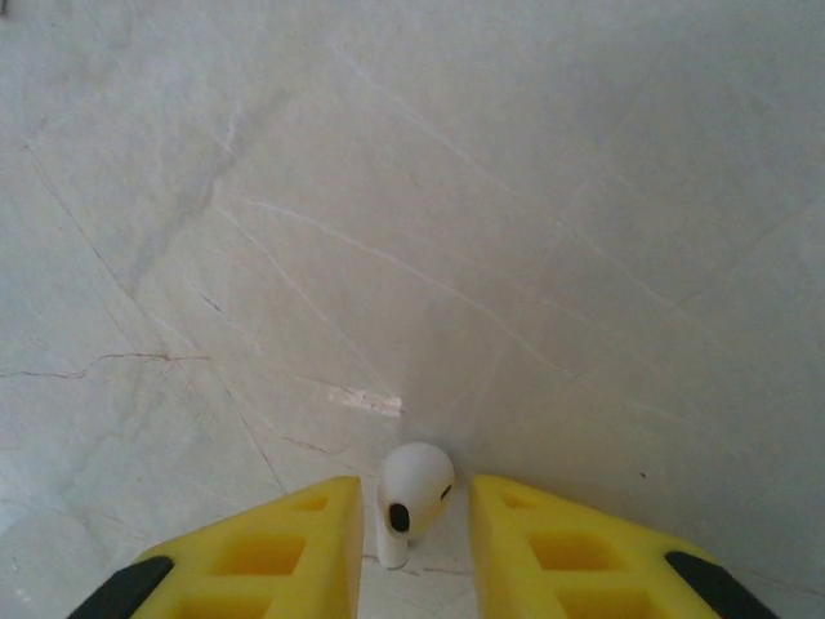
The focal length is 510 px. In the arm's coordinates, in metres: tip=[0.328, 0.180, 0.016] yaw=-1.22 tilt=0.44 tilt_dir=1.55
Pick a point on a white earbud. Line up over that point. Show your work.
White earbud: at (415, 481)
Spot straight below the gripper: (414, 502)
Error right in the image: about 0.001 m
Error up in the image: about 0.005 m
Image right, in the arm's axes = (cos(yaw), sin(yaw)) = (cos(-1.22), sin(-1.22)) = (0.344, -0.939)
Image up, in the arm's axes = (-sin(yaw), cos(yaw)) = (0.939, 0.344)
Move = error right * image right + error up * image up = 0.001 * (0.344, -0.939) + 0.005 * (0.939, 0.344) = (0.005, 0.001) m
Target = tip + move = (0.328, 0.180) + (0.005, 0.001) = (0.333, 0.181) m
Distance to move = sqrt(0.005^2 + 0.001^2) = 0.005 m
Lined up before moving (within 0.02 m)? 0.005 < 0.02, so yes
